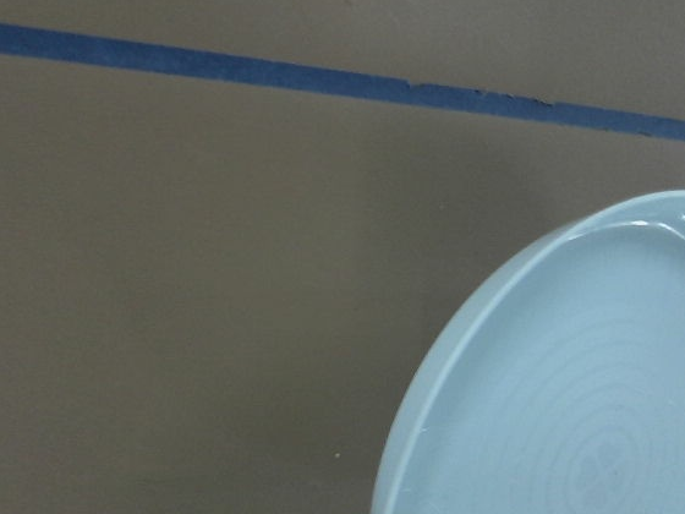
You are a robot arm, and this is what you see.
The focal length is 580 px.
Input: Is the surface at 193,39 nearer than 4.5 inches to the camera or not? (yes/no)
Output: No.
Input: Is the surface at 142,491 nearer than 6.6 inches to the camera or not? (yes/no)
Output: No.
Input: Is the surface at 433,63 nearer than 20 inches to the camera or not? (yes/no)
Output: Yes.
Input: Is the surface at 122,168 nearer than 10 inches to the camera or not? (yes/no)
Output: Yes.
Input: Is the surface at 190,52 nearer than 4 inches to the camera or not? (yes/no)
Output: No.
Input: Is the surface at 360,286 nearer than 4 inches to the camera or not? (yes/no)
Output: No.
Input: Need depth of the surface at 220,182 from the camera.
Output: About 8.4 inches.
